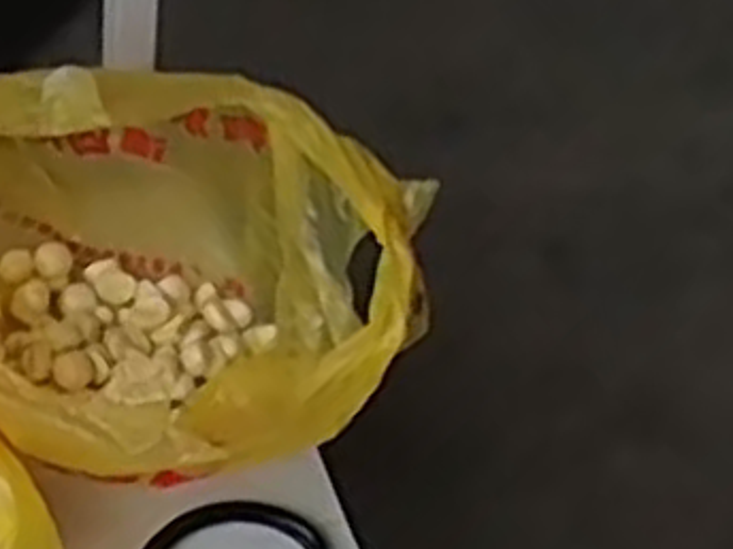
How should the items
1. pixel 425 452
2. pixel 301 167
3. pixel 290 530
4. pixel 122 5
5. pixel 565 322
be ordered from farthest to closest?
pixel 565 322, pixel 425 452, pixel 122 5, pixel 290 530, pixel 301 167

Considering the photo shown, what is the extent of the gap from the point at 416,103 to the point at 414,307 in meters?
0.922

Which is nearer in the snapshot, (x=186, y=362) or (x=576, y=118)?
(x=186, y=362)

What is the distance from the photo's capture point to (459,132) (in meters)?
1.330

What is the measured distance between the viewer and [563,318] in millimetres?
1221

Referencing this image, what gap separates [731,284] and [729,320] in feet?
0.153

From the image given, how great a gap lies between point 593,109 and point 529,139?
0.213ft

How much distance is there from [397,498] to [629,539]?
17.2 cm

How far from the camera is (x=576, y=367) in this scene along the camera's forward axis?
3.884 feet

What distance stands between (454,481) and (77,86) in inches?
24.12

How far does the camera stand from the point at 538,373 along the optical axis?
3.805 ft

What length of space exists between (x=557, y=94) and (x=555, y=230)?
15.1 centimetres

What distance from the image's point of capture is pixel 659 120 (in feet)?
4.528

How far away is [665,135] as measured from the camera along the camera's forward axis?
4.517 ft

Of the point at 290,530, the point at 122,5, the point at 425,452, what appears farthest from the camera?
the point at 425,452

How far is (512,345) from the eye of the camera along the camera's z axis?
115.8cm

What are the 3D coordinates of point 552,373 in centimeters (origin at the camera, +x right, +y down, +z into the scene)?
(14.6, 8.1, 116.8)

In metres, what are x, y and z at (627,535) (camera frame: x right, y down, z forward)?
(0.189, 0.195, 1.077)

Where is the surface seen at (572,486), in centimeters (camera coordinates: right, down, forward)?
(15.2, 16.2, 109.5)

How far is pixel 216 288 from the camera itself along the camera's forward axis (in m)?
0.634

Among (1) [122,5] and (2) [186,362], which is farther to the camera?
(1) [122,5]

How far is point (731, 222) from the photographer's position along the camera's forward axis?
1.373 meters

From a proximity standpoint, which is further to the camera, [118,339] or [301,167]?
[118,339]
